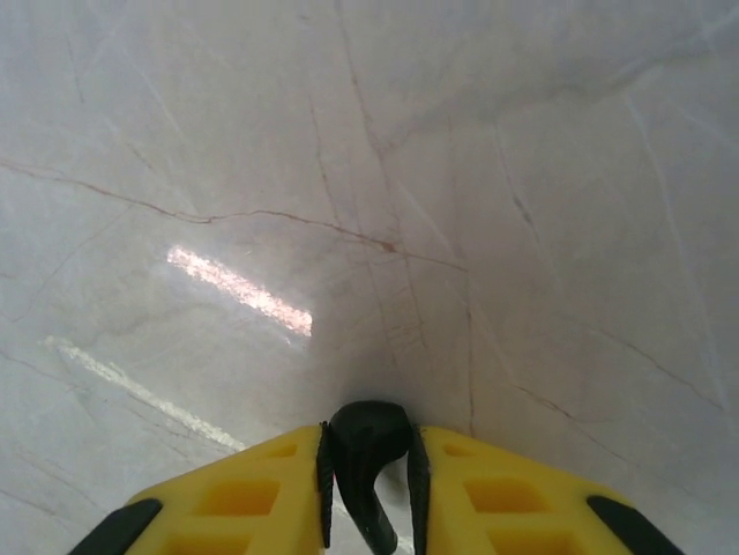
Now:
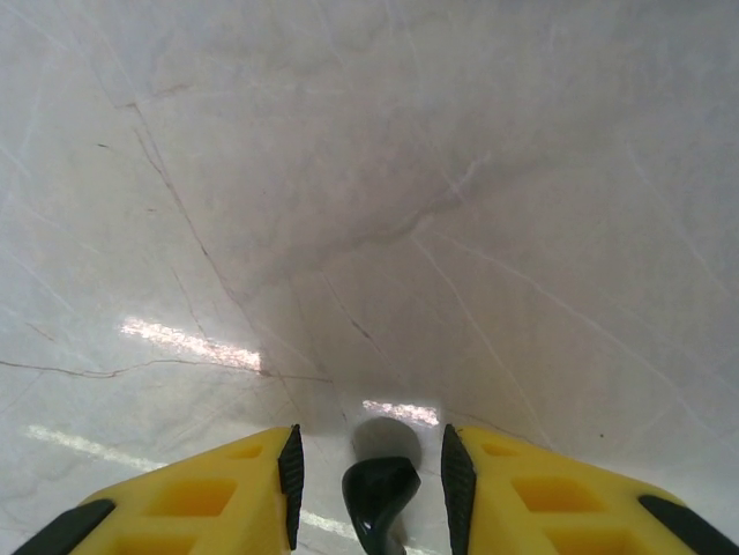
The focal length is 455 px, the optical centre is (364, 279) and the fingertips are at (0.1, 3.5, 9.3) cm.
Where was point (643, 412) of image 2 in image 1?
out of view
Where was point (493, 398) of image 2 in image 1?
[666, 327]
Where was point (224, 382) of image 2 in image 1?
[336, 250]
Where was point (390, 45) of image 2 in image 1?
out of view
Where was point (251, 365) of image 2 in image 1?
[373, 235]
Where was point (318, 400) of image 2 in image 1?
[443, 291]
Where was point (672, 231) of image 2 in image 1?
out of view
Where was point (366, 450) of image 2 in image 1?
[484, 364]
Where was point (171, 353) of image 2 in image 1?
[281, 204]
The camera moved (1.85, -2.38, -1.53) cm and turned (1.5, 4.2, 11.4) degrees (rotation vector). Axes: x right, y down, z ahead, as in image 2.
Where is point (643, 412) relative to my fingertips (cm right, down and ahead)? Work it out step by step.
Same point in image 1: out of view, so can't triangulate
Estimated depth ≈ 9.0 cm
Right of the camera = (x − centre x) × depth / focal length = (643 − 364) × 9.0 / 455 = 5.5 cm
Down from the camera = (y − centre y) × depth / focal length = (412 − 279) × 9.0 / 455 = 2.6 cm
From the fingertips = (right, down, depth) − fingertips = (5.5, 2.6, 9.0) − (0.1, 3.5, 9.3) = (5.4, -0.9, -0.3) cm
Would closing now pinch that exact spot? no
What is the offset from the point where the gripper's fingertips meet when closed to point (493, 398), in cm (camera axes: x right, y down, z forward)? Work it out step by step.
Same point in image 1: (666, 327)
Lens distortion: small
Without the rotation = (666, 327) rotated by (-1.5, -4.2, -11.4) degrees = (625, 282)
Disparity in x = 625 − 493 = 132 px
Pixels from centre = 625 − 364 = 261 px
Depth = (focal length × move right − pixels from centre × move ahead) / disparity = (455 × 1.85 − 261 × (-1.53)) / 132 = (841.75 − (-399.33)) / 132 = 1241.08 / 132 = 9.4 cm
Right of the camera = (x − centre x) × depth / focal length = (493 − 364) × 9.4 / 455 = 2.7 cm
Down from the camera = (y − centre y) × depth / focal length = (398 − 279) × 9.4 / 455 = 2.5 cm
From the fingertips = (right, down, depth) − fingertips = (2.7, 2.5, 9.4) − (0.1, 3.5, 9.3) = (2.6, -1.0, 0.1) cm
Would closing now pinch that exact spot? maybe
